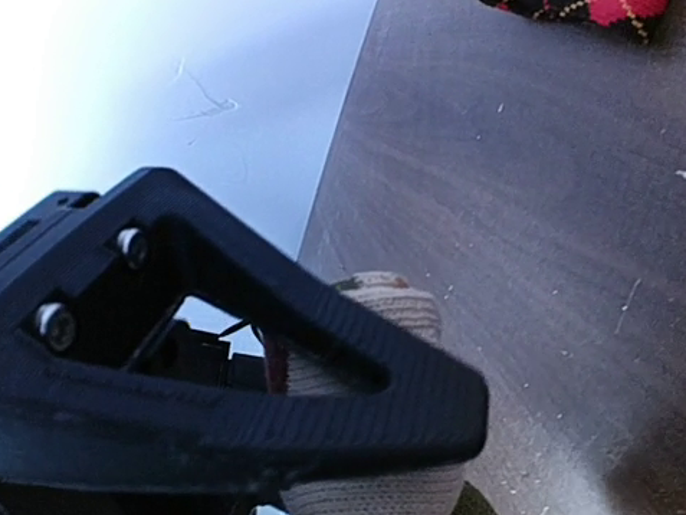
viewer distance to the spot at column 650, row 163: 131 millimetres
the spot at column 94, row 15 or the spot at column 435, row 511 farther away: the spot at column 94, row 15
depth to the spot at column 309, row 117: 624 millimetres
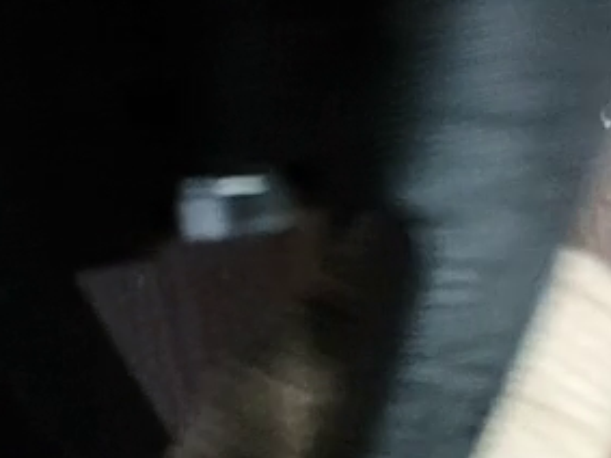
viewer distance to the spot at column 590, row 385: 61 millimetres
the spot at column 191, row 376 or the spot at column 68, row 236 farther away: the spot at column 191, row 376
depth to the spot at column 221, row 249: 162 millimetres
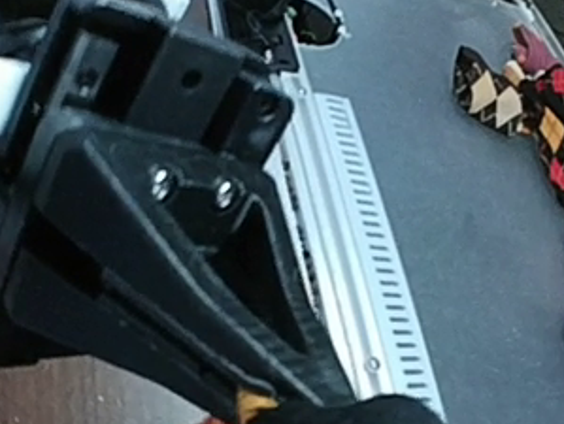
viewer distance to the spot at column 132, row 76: 149 millimetres
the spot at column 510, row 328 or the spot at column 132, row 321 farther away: the spot at column 510, row 328
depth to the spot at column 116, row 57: 144 millimetres
